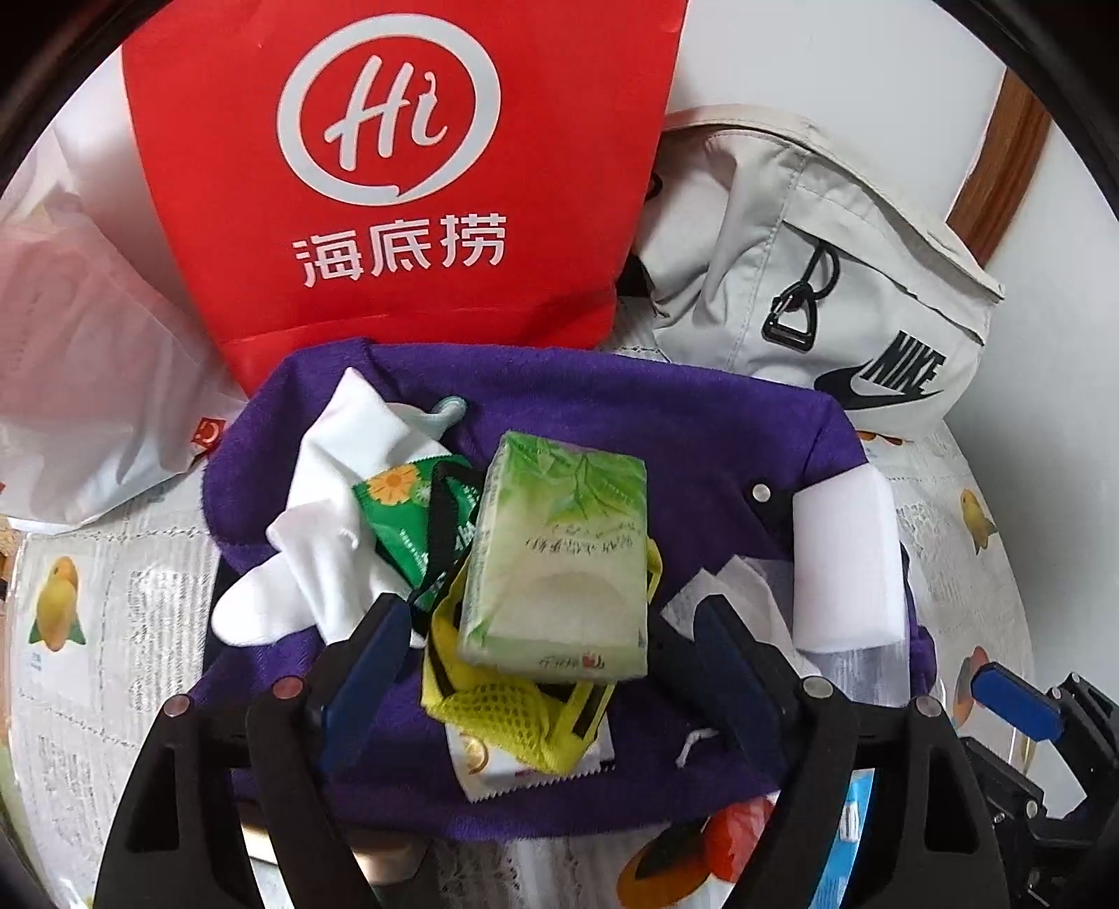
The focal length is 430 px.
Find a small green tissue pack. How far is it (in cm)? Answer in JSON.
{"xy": [553, 604], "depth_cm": 11.5}
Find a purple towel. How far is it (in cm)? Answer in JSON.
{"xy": [708, 433], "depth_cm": 23.6}
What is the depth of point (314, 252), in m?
0.147
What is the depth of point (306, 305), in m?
0.171
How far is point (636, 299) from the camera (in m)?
0.291
